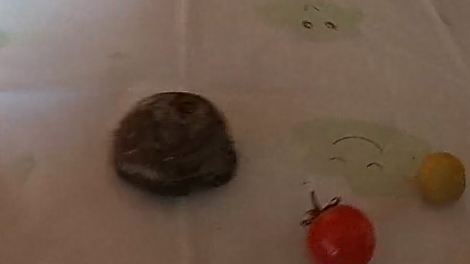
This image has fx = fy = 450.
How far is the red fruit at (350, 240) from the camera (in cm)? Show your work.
Physical size ≈ 2.6 cm
Edges: (308, 227), (375, 248)
Size in pixels = √((375 - 308)² + (248 - 227)²) = 70 px
Depth = focal length × physical size / size in pixels = 450 × 2.6 / 70 = 16.7 cm
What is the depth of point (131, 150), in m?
0.16
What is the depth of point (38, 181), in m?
0.16
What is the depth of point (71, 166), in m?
0.17
